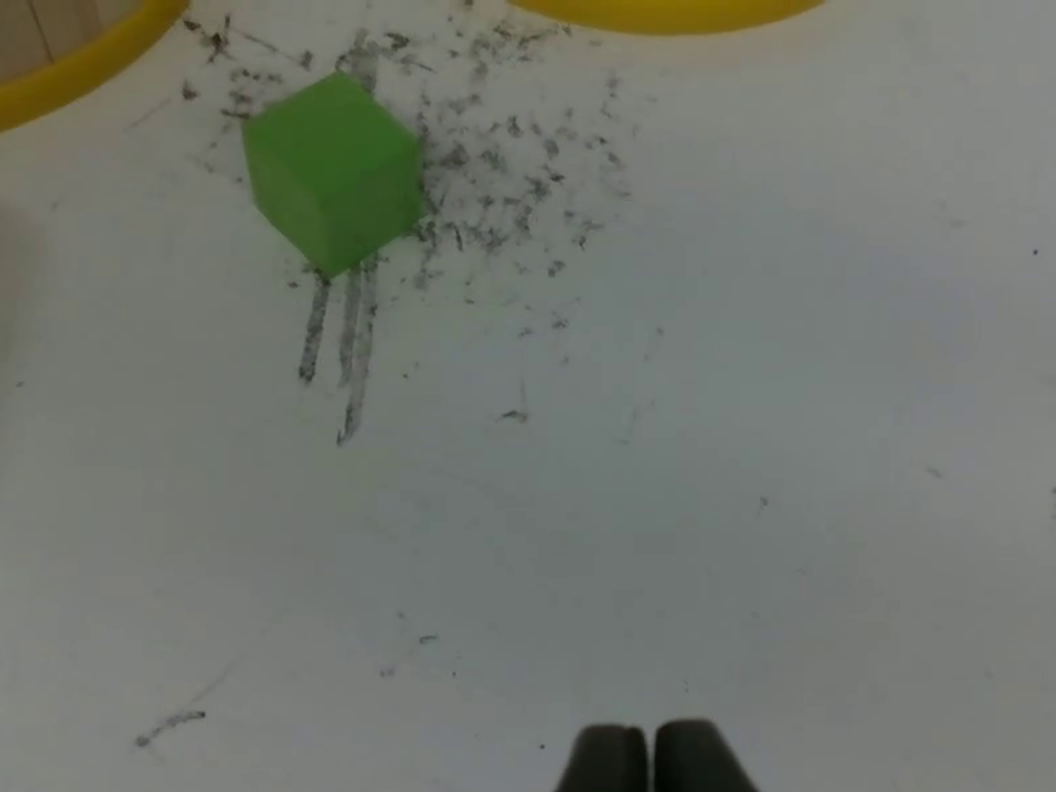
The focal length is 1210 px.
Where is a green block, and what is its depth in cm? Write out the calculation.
Position in the image: (335, 155)
Endpoints: (287, 99), (383, 243)
Span in the image = √((383 − 287)² + (243 − 99)²) = 173 px
Actual span ≈ 4.5 cm
Distance = focal length × actual span ÷ span in the image = 1210 × 4.5 ÷ 173 = 31.5 cm
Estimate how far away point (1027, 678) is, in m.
0.319
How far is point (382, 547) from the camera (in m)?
0.311
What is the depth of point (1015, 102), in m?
0.416
